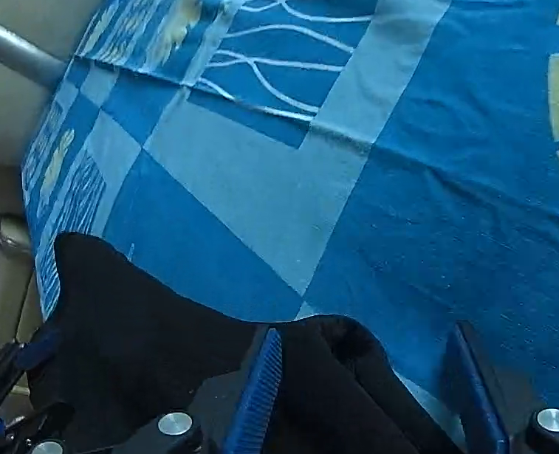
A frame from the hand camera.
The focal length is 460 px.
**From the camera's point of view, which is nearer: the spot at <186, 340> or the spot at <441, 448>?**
The spot at <441, 448>.

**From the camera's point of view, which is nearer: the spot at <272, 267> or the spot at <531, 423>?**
The spot at <531, 423>.

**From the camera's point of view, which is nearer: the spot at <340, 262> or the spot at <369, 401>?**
The spot at <369, 401>.

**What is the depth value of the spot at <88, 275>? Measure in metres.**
Approximately 0.265 metres.

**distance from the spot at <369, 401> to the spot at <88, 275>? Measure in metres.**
Approximately 0.211 metres.

